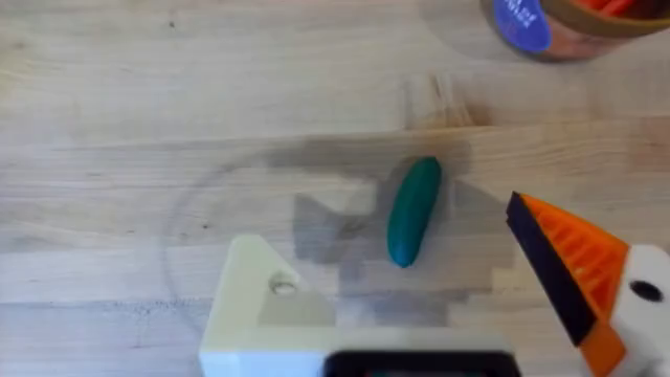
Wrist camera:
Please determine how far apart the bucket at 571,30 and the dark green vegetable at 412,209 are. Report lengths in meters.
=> 0.157 m.
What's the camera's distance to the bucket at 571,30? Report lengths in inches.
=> 9.8 in.
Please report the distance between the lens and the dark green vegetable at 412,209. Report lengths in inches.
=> 11.5 in.
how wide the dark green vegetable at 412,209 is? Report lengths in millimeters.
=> 31 mm.
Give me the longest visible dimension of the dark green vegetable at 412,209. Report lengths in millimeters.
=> 89 mm.
